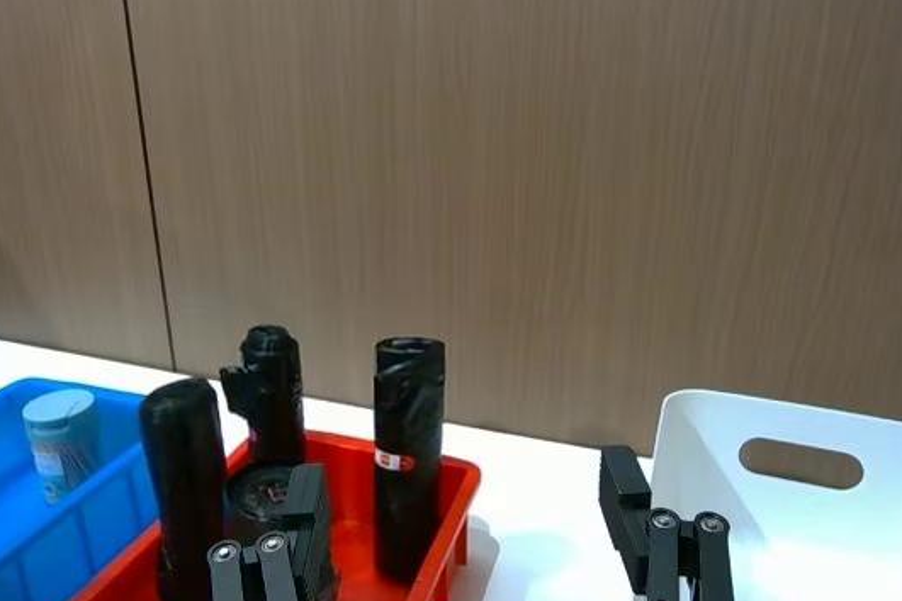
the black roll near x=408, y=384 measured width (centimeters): 4.1
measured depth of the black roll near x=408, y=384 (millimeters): 418
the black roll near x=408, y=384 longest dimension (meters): 0.164
